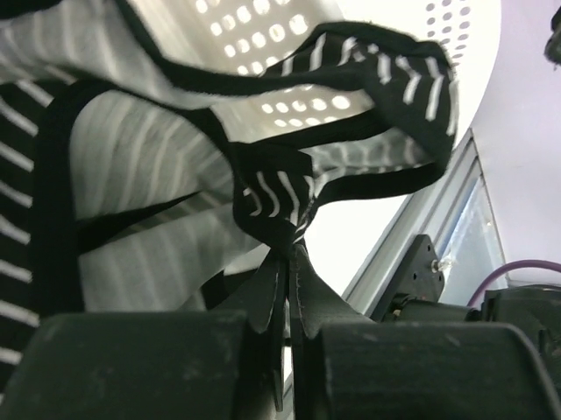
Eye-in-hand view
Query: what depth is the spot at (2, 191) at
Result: 3.6 in, roughly.
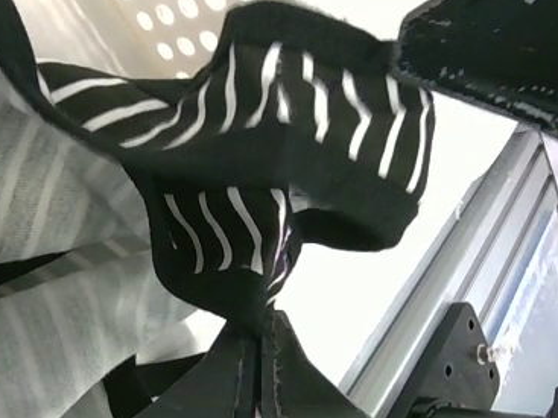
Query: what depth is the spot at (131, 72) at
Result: 8.1 in, roughly.
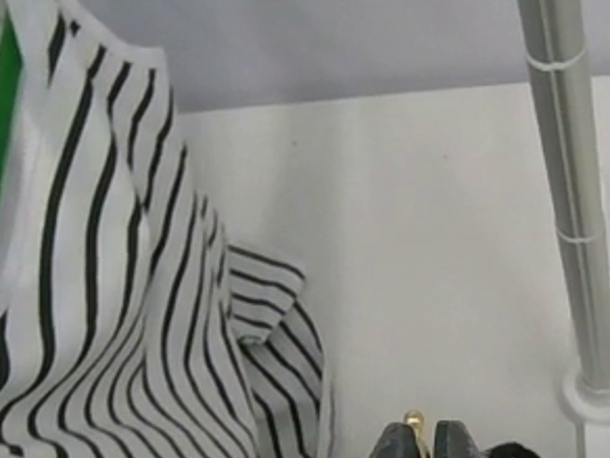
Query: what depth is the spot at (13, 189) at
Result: 14.4 in, roughly.
